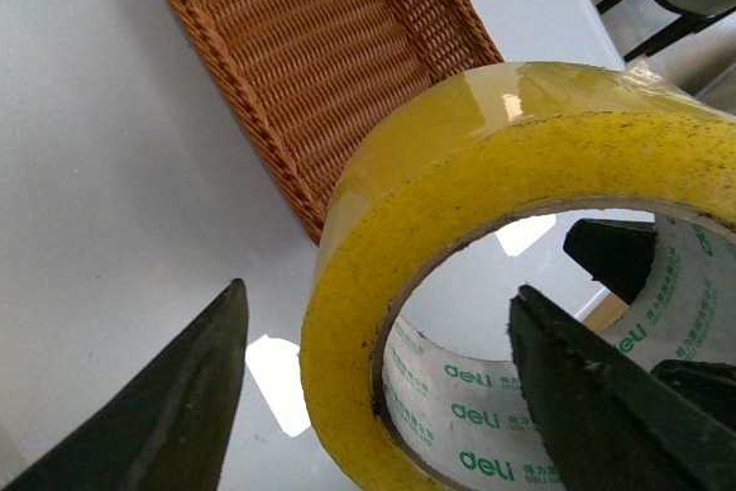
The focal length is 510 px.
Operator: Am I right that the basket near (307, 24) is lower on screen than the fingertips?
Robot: No.
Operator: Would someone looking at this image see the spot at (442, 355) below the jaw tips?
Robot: Yes.
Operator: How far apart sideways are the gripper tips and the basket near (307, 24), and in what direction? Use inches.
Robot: Should be 1.1 inches to the left.
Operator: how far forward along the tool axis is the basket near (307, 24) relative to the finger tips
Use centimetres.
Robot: I'd say 39.0 centimetres.
